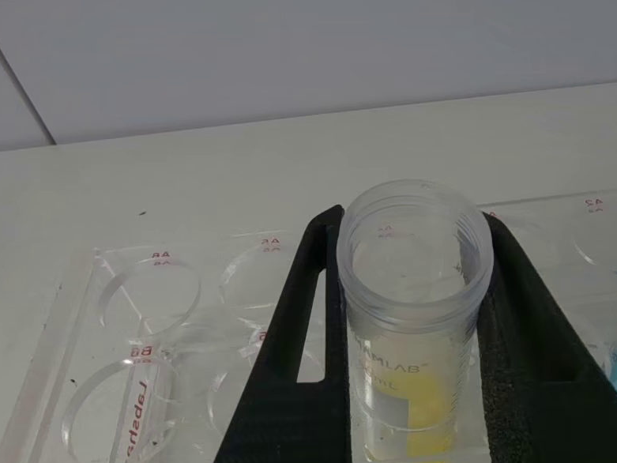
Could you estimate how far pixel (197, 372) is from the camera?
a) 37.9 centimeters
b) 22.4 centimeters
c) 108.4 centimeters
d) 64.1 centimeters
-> b
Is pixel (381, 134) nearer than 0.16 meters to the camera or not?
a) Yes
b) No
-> b
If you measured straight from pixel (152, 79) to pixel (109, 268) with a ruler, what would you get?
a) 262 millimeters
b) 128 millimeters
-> b
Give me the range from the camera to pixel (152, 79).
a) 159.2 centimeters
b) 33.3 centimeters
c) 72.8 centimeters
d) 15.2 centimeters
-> b
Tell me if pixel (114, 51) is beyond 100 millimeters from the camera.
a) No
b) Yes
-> b
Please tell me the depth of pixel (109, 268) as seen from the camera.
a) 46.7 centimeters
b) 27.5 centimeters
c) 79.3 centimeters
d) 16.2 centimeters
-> b
